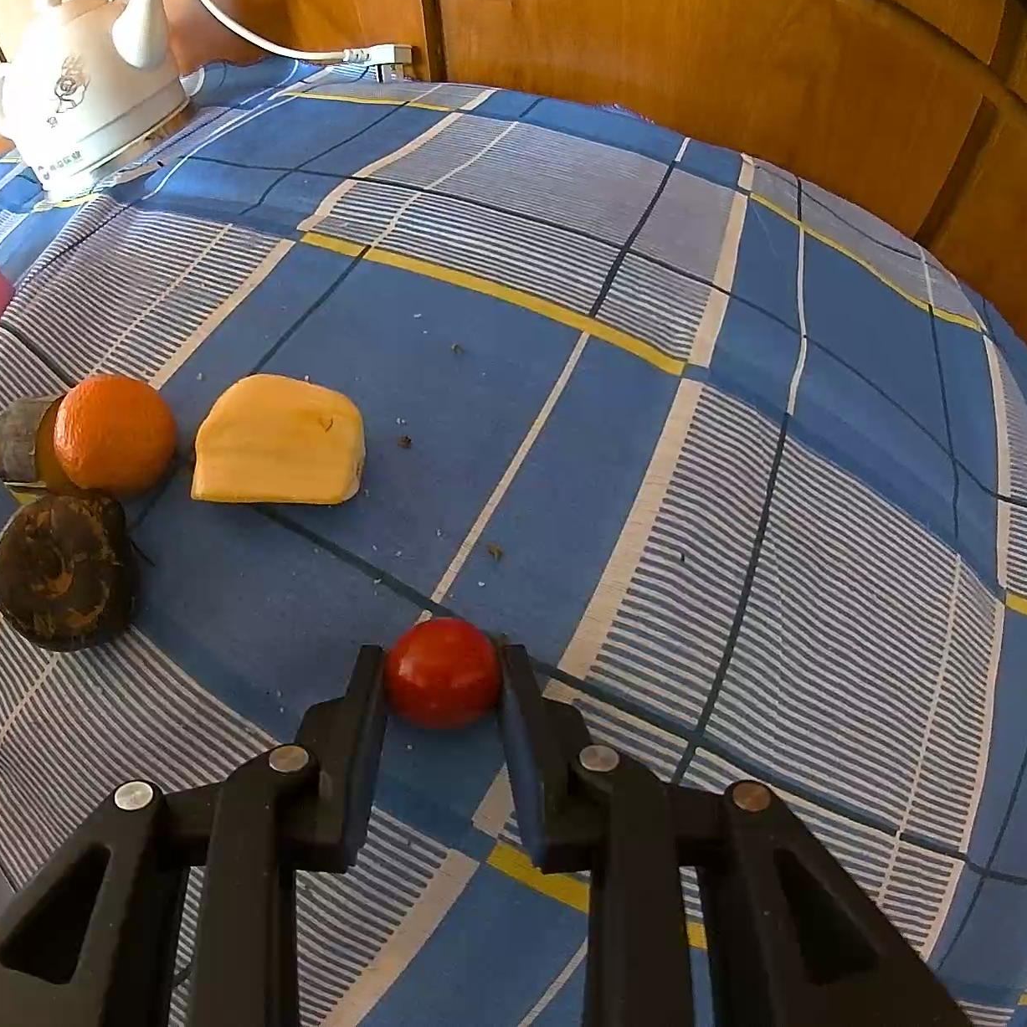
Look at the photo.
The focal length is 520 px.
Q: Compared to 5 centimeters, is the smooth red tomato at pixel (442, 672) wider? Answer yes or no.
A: no
